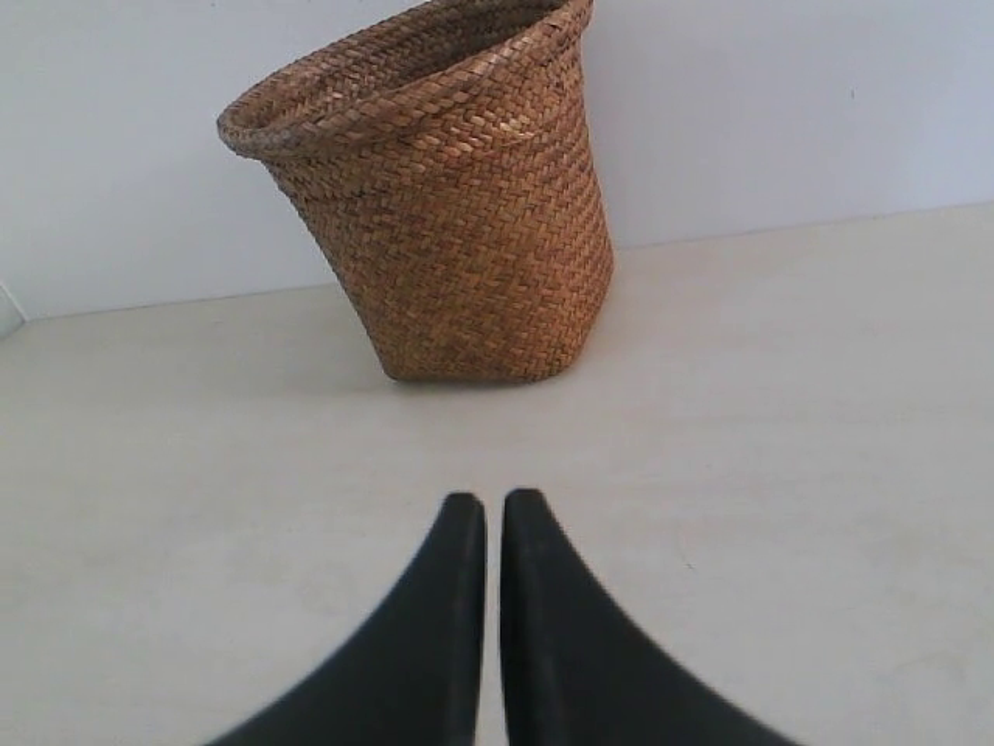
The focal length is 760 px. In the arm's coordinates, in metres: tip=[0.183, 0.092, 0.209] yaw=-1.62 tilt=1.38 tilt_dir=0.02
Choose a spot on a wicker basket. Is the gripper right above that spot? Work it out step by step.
Wicker basket: pixel (423, 140)
Going straight down, the gripper lands: below the image
Error right in the image ≈ -0.050 m
Error up in the image ≈ 0.342 m
Image right, in the arm's axes = (cos(yaw), sin(yaw)) = (cos(-1.62), sin(-1.62)) = (-0.049, -0.999)
Image up, in the arm's axes = (-sin(yaw), cos(yaw)) = (0.999, -0.049)
Move = error right * image right + error up * image up = -0.050 * (-0.049, -0.999) + 0.342 * (0.999, -0.049) = (0.344, 0.033) m
New position = tip + move = (0.183, 0.092) + (0.344, 0.033) = (0.527, 0.125) m
Length of the move = sqrt(0.344^2 + 0.033^2) = 0.346 m
Lined up (within 0.02 m)? 0.346 >= 0.02, so no
